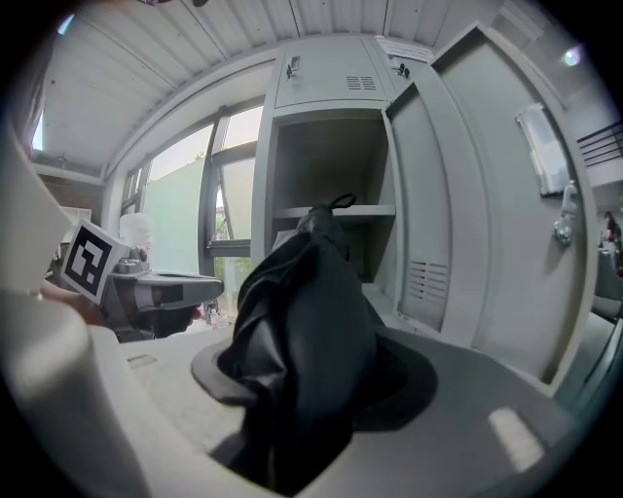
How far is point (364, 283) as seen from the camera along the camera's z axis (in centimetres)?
46.6

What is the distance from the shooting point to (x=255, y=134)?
3.597 ft

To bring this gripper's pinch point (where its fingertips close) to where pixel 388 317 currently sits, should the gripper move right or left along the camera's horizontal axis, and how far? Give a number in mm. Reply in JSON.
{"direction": "right", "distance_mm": 146}

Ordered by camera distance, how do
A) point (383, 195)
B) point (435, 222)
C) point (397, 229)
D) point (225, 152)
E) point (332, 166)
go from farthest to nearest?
point (225, 152) → point (332, 166) → point (383, 195) → point (397, 229) → point (435, 222)

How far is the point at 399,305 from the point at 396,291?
2.7 centimetres

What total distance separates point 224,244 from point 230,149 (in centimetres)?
84.3

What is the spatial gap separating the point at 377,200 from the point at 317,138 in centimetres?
25.1

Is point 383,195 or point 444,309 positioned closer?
point 444,309

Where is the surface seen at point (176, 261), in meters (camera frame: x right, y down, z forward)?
(-1.399, 0.134, 1.188)

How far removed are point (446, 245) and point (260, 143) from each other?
381 millimetres

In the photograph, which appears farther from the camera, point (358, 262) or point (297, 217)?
point (358, 262)

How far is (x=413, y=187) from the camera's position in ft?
0.687

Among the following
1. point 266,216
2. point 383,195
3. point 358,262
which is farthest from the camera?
point 358,262

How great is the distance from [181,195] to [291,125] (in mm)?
1594

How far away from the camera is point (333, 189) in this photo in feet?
2.086

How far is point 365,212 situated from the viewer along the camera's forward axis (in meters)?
0.296

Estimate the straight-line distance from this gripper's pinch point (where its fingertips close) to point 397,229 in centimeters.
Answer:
21.8

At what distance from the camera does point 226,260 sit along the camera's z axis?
3.960 ft

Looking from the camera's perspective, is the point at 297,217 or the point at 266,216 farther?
the point at 297,217

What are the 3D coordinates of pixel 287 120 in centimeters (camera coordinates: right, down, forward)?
(-5.7, -29.2, 26.9)

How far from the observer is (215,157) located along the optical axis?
3.496ft

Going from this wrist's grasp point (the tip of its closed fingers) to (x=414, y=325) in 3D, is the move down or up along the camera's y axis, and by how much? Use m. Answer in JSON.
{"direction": "down", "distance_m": 0.068}

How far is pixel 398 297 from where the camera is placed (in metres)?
0.231

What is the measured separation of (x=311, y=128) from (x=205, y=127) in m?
1.837

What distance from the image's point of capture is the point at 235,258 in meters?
1.173

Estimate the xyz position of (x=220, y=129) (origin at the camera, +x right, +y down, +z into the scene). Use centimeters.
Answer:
(-91.5, -117.7, 107.6)

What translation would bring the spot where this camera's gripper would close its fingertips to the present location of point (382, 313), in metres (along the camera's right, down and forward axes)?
(0.137, 0.070, 0.140)
